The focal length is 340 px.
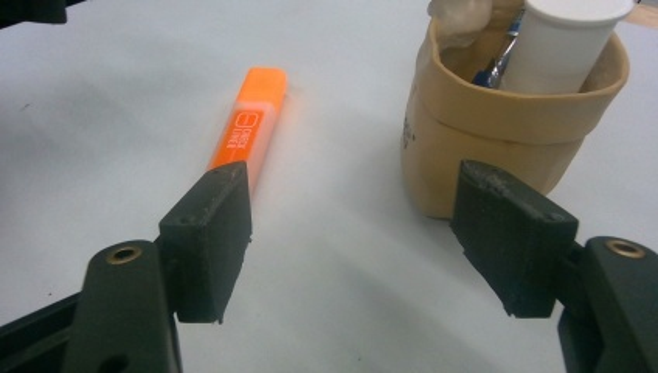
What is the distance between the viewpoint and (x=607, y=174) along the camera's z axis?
17.8cm

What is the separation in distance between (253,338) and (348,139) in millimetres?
121

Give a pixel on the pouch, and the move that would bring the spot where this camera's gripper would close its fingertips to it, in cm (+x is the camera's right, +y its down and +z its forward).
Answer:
[503,146], offset (5.3, -2.0, 0.6)

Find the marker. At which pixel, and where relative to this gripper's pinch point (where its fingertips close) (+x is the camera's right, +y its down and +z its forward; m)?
[250,123], offset (-0.053, -0.042, 0.079)

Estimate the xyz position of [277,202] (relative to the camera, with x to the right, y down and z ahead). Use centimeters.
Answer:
(-2.7, 0.9, 17.6)

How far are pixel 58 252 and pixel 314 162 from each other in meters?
0.135

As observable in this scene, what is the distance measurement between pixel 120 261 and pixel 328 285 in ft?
0.312

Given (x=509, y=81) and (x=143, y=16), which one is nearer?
(x=509, y=81)

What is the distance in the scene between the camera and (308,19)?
12.08 inches

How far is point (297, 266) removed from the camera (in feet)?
0.501

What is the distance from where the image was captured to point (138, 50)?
285 mm

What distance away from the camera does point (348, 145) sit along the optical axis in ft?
0.659

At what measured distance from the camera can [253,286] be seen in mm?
147

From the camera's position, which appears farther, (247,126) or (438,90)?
(247,126)

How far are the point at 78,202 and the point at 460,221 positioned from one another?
193mm

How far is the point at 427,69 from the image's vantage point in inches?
4.83

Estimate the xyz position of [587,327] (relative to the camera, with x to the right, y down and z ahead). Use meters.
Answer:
(0.047, 0.026, 0.061)

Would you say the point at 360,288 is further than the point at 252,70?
No

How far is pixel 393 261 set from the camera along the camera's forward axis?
0.152m
